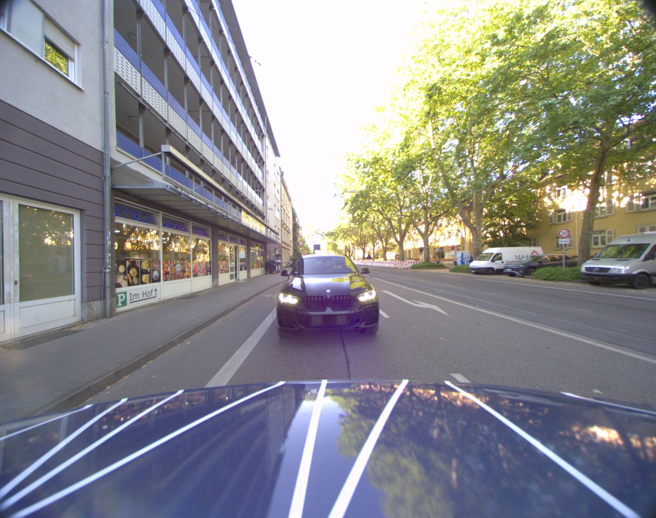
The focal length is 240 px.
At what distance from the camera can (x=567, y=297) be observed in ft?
30.2

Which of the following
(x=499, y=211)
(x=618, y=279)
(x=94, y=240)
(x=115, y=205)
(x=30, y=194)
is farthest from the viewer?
(x=499, y=211)

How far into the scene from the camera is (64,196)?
15.4 feet

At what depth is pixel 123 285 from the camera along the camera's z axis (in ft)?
20.6

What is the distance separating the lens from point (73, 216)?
494cm

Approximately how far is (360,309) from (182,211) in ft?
23.1

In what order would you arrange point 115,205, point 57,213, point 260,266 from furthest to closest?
point 260,266
point 115,205
point 57,213

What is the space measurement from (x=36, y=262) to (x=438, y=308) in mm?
9645

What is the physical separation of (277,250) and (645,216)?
1429 inches

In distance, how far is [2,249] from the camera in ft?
12.6

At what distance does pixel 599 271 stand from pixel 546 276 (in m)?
3.51

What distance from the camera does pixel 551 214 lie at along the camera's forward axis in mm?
28572

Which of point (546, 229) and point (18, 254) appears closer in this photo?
point (18, 254)

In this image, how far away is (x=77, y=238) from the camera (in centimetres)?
502

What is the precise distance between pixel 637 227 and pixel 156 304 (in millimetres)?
35196

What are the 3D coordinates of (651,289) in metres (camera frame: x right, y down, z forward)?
(15.27, 1.44, 11.52)

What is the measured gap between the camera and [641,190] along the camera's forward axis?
20883 mm

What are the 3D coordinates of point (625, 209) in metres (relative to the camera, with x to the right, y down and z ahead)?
(26.66, -4.41, 21.84)

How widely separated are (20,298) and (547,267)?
24.8 metres

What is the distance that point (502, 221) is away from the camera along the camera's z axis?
36009 mm

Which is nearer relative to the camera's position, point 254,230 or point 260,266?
point 254,230

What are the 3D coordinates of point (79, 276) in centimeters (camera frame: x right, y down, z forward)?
(-532, 36, 503)

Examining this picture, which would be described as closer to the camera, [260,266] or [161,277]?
[161,277]
